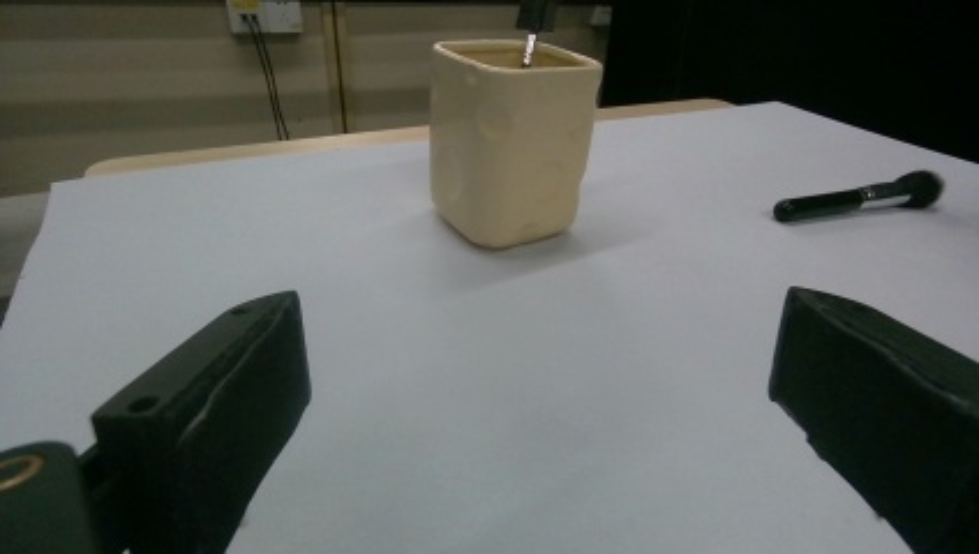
Let's figure out how wide the cream cup is. Answer in metres. 0.093 m
Camera distance of the cream cup, in metres? 0.269 m
The cream cup — how long is it, in metres? 0.135 m
